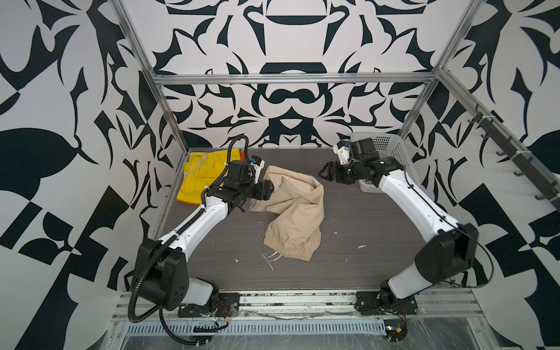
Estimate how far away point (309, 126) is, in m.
1.184
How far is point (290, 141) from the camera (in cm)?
126.0
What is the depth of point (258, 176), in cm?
76.6
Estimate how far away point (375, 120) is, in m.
1.165
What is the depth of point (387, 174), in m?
0.561
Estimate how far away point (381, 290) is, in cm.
68.3
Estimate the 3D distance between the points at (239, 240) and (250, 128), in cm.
58.3
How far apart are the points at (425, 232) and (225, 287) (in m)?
0.666
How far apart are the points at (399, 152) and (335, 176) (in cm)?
60.5
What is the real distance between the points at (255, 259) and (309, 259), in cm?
20.7
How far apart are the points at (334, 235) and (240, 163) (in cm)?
51.6
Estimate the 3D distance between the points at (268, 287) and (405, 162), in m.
0.847
